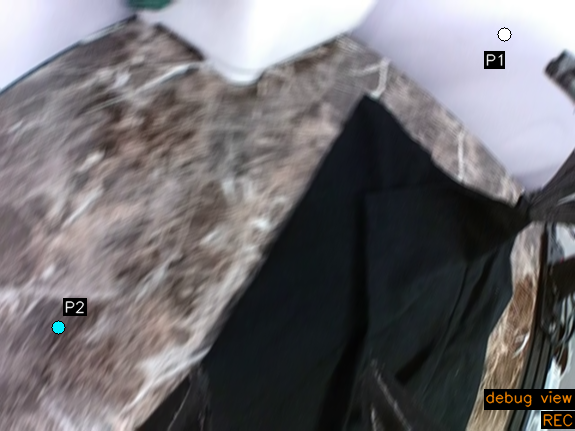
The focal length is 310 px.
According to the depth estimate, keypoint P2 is 17.8 centimeters from the camera.
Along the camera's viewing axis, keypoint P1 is 35.8 centimeters out.
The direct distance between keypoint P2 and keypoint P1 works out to 69.3 centimeters.
